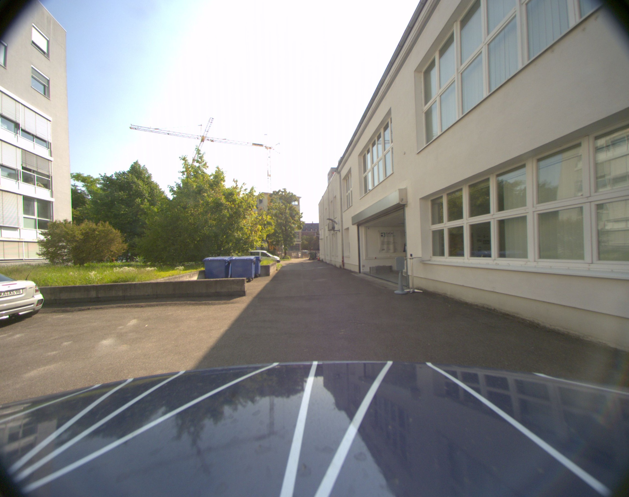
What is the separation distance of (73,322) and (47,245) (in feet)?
40.2

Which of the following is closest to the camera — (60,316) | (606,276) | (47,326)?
(606,276)

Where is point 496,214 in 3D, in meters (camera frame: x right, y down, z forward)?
(4.03, -0.82, 4.91)

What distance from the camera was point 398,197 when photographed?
8.25 meters

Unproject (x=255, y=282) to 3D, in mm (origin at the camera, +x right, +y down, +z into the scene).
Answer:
(-3404, 1754, 12453)

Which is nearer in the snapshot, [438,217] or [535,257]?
[535,257]

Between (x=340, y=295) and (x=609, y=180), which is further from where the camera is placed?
(x=340, y=295)

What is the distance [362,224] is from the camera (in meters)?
14.5

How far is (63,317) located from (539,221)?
1136cm

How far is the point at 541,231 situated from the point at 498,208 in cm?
100

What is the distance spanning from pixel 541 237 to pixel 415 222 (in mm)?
3557

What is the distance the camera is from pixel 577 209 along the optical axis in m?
3.48

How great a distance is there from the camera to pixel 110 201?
82.8 feet

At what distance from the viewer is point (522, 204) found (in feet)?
15.3

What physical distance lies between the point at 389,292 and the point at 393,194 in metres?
4.01

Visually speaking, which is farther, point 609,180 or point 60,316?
point 60,316

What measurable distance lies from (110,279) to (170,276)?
269cm

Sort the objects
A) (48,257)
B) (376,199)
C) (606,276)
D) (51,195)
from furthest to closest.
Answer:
1. (51,195)
2. (48,257)
3. (376,199)
4. (606,276)

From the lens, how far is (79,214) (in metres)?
27.4

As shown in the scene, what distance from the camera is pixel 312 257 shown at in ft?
126

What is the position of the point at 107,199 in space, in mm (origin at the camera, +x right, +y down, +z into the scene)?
(-23757, -5860, 25219)

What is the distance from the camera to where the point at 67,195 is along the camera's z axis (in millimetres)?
17884

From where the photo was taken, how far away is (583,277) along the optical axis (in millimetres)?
3437
